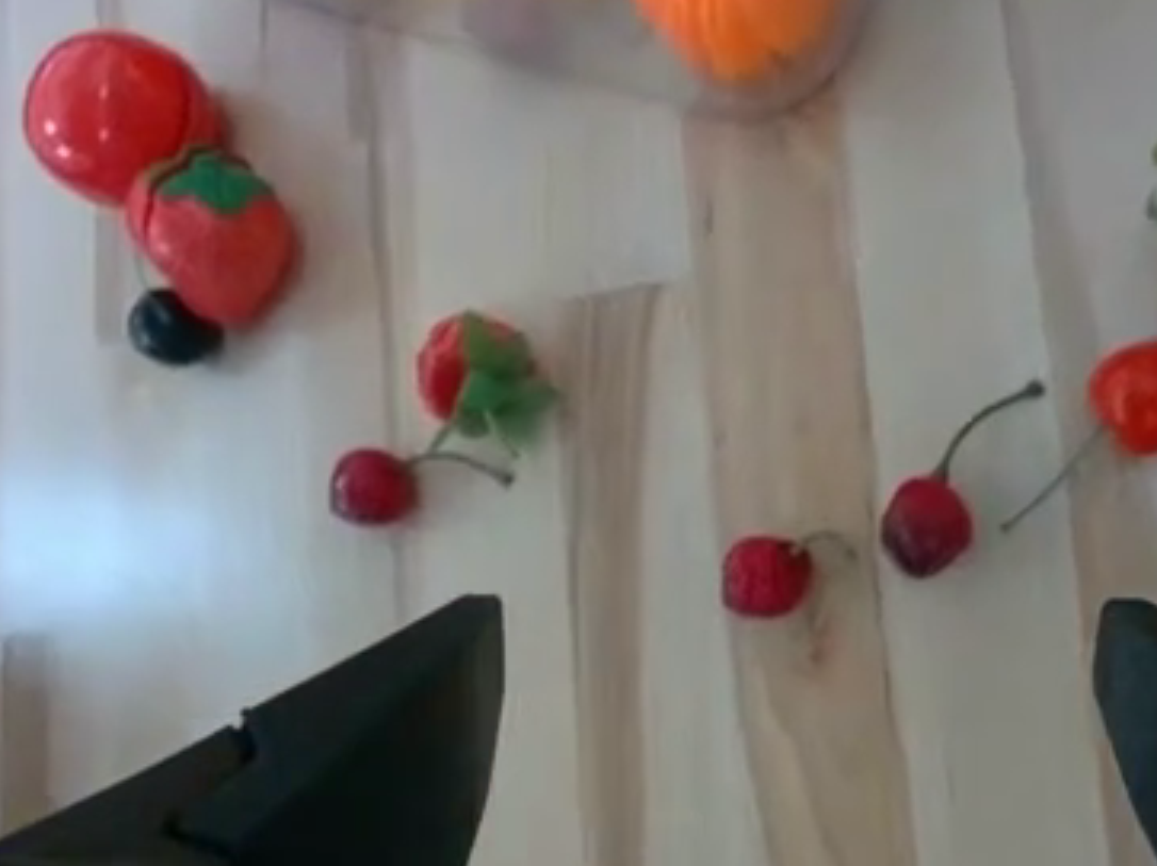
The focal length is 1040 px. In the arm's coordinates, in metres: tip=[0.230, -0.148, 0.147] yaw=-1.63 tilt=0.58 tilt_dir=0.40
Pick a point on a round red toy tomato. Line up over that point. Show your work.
Round red toy tomato: pixel (119, 110)
Where the gripper would land: (923, 635)
Offset right in the image ≈ -0.229 m
Offset up in the image ≈ 0.155 m
Image right, in the arm's axes = (cos(yaw), sin(yaw)) = (cos(-1.63), sin(-1.63)) = (-0.059, -0.998)
Image up, in the arm's axes = (-sin(yaw), cos(yaw)) = (0.998, -0.059)
Move = offset right × image right + offset up × image up = -0.229 × (-0.059, -0.998) + 0.155 × (0.998, -0.059) = (0.168, 0.219) m
New position = tip + move = (0.230, -0.148) + (0.168, 0.219) = (0.398, 0.071) m
Distance to move = √(0.168² + 0.219²) = 0.276 m
Lined up to begin with (within 0.02 m)? 0.276 ≥ 0.02, so no
